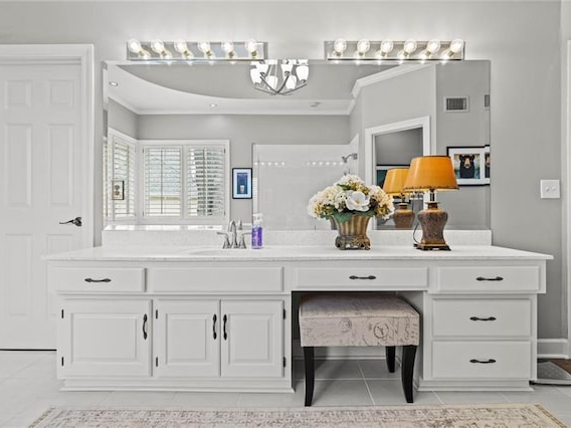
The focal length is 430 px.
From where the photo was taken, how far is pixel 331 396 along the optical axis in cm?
229

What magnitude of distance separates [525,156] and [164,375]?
2608mm

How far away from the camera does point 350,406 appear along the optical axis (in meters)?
2.17

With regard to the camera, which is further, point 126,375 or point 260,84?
point 260,84

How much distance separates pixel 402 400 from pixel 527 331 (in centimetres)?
75

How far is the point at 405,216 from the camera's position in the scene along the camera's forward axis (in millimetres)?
2853

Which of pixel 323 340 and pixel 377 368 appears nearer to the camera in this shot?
pixel 323 340

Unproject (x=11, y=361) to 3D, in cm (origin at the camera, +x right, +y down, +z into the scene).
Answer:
(-177, 95, 284)

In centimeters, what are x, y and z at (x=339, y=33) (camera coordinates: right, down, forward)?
(36, -121, 290)

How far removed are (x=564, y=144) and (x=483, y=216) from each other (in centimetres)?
71

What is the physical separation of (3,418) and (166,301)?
0.89m

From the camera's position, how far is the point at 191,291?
2280mm

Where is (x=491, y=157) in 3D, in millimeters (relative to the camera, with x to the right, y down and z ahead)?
(1357, -375, 2838)

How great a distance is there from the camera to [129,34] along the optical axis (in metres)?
2.94

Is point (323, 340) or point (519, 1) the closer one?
point (323, 340)

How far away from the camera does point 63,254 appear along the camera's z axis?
7.85 feet

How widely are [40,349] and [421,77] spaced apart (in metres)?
3.18

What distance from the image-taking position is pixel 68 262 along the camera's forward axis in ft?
7.57

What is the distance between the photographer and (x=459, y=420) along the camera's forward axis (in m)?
2.01

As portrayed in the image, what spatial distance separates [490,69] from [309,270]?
185 centimetres

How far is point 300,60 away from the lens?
286cm
